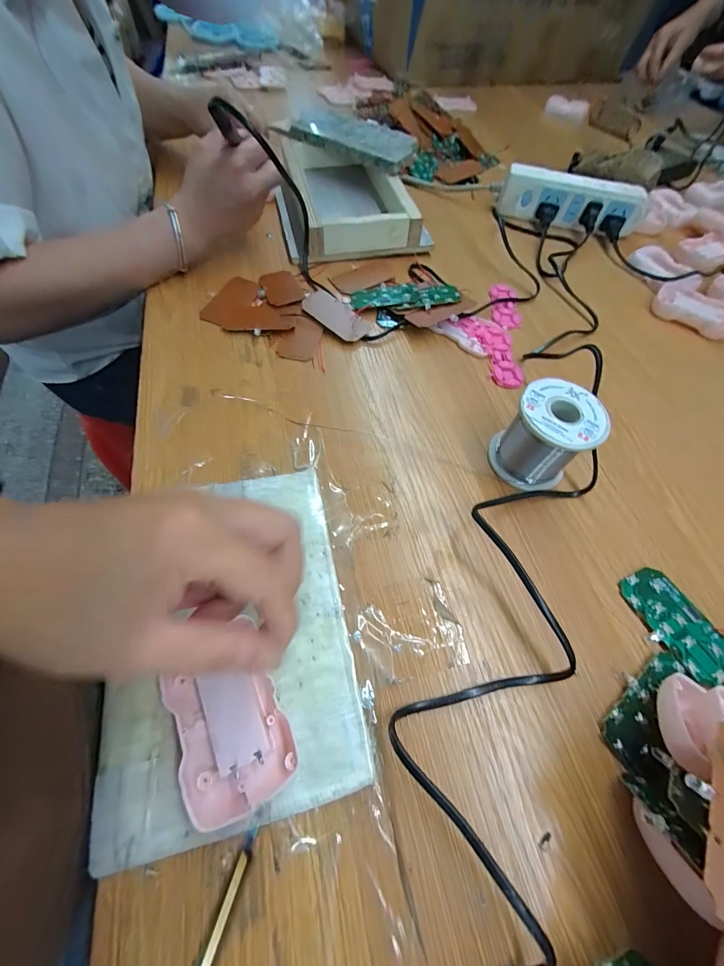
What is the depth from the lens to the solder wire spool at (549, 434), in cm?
27.9
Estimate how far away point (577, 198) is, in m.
0.470
